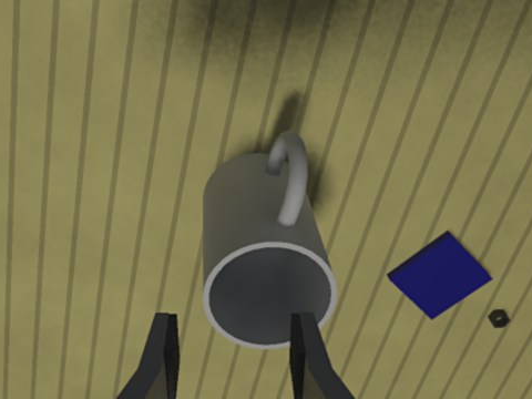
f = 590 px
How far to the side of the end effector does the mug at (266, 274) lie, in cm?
right by 2.4 cm
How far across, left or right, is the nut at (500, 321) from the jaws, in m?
right by 0.208 m
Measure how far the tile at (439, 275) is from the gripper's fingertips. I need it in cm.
approx. 30.2 cm
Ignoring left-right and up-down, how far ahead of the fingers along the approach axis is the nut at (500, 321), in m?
approx. 0.232 m
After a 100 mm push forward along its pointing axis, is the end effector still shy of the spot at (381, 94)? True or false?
true
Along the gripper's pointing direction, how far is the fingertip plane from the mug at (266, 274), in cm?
approx. 18.4 cm
